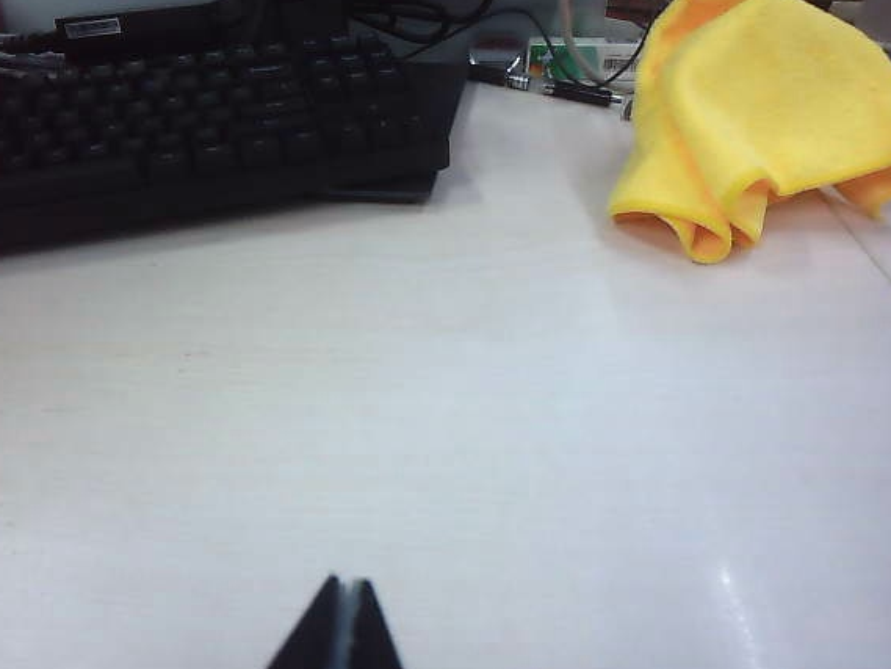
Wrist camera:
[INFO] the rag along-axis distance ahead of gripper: 0.31m
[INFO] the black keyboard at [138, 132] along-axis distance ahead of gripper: 0.32m
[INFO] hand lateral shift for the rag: right: 0.18m
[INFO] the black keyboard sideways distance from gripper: left: 0.15m
